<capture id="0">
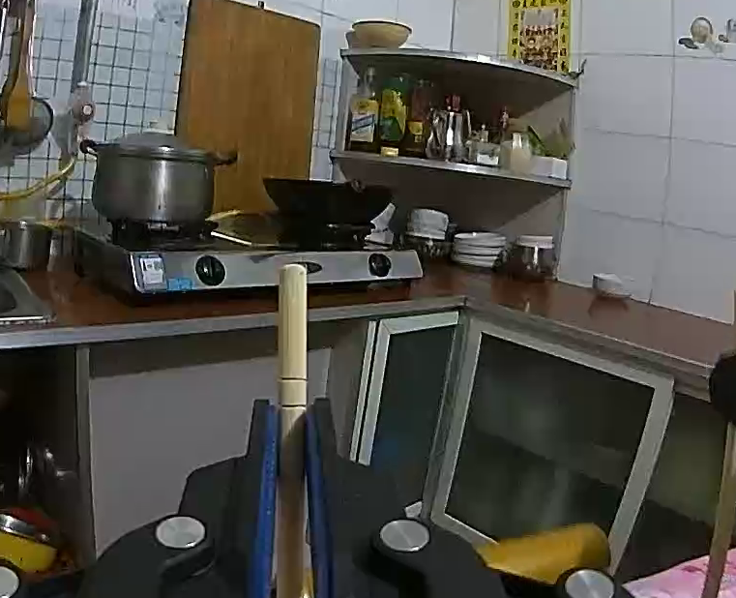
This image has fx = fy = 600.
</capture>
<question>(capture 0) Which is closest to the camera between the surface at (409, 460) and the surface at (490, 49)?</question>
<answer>surface at (409, 460)</answer>
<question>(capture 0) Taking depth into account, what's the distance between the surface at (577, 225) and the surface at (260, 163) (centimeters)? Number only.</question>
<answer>99</answer>
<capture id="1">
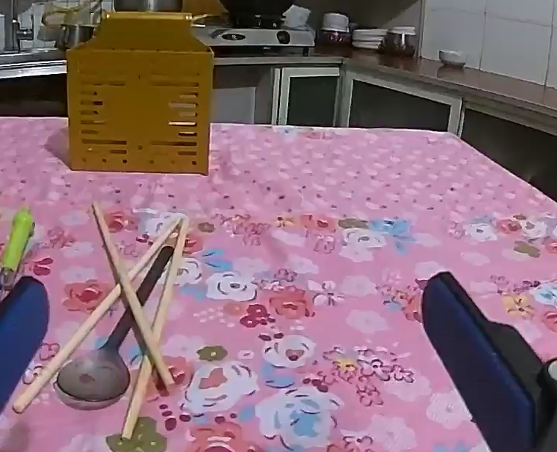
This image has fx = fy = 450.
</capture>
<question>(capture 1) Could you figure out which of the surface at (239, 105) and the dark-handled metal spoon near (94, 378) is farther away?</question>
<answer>surface at (239, 105)</answer>
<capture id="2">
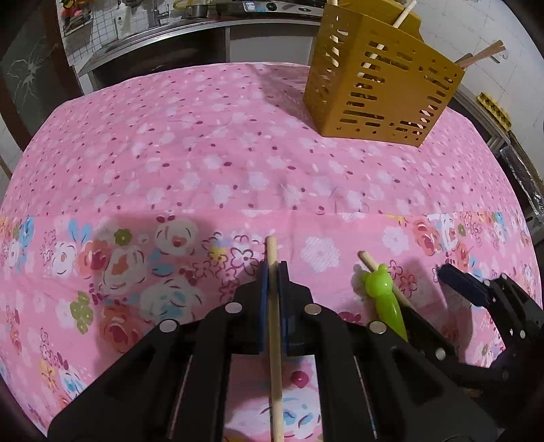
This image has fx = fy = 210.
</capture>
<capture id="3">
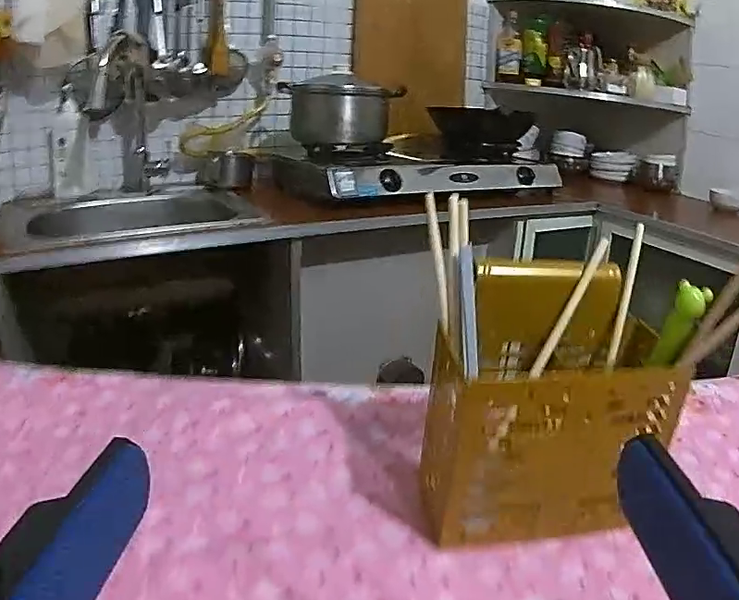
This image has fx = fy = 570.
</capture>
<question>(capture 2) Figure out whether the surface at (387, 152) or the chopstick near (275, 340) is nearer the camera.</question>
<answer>chopstick near (275, 340)</answer>
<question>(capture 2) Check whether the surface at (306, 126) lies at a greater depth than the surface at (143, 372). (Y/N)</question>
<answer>Y</answer>
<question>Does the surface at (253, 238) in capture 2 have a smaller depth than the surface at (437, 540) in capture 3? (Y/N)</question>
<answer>Y</answer>
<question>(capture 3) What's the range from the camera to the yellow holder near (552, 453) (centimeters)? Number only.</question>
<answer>32</answer>
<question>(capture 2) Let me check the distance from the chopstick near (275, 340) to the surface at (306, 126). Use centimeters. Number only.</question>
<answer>19</answer>
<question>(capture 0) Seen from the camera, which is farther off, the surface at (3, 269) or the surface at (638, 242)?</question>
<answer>surface at (638, 242)</answer>
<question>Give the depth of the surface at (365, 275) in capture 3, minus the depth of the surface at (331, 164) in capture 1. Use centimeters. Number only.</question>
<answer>73</answer>
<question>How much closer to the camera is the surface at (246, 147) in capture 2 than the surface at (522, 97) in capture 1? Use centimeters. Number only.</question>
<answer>96</answer>
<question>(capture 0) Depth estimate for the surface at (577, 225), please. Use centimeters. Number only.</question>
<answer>180</answer>
